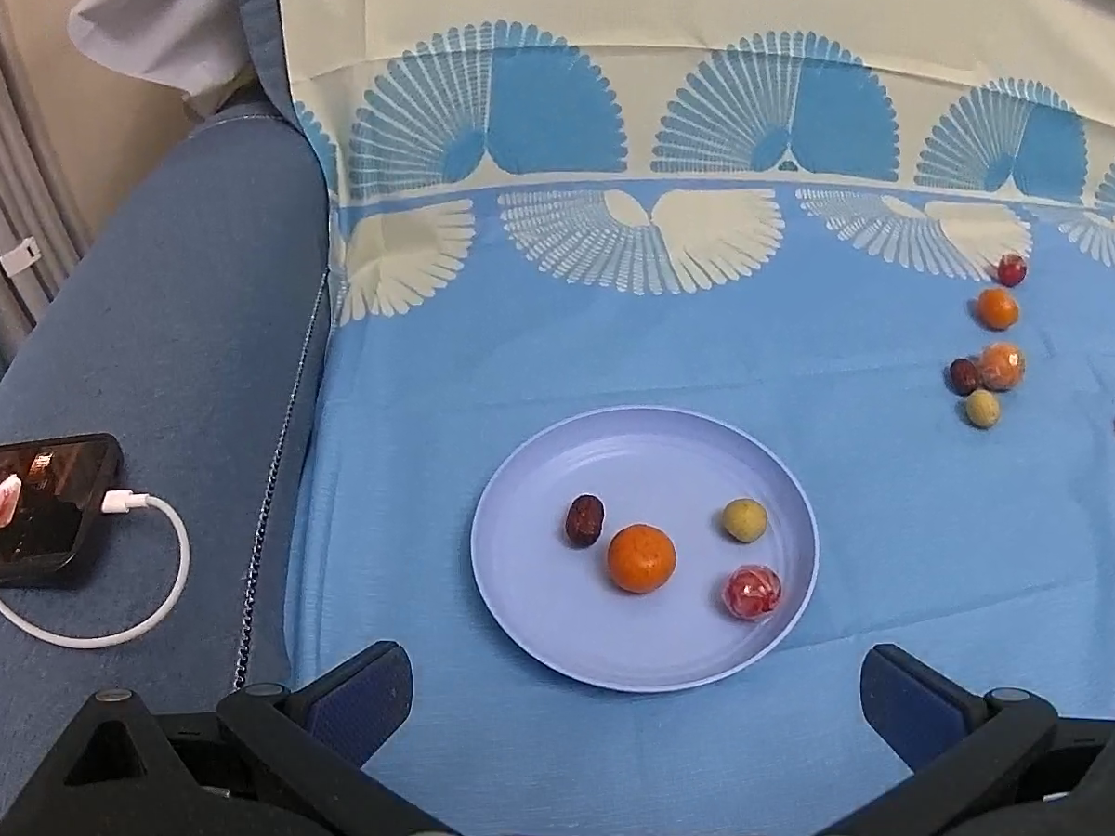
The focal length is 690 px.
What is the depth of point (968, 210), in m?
0.679
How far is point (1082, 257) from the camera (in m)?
0.636
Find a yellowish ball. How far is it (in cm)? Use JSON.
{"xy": [746, 521], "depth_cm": 40.4}
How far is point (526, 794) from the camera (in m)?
0.316
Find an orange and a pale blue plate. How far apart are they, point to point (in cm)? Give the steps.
Orange: pixel (643, 555), depth ≈ 37.4 cm
Pale blue plate: pixel (659, 467), depth ≈ 44.3 cm
Offset across the image ≈ 5.0 cm
Depth offset = 44.3 - 37.4 = 6.9 cm
Distance = sqrt(offset across the image^2 + depth offset^2) = sqrt(5.0^2 + 6.9^2) = 8.5 cm
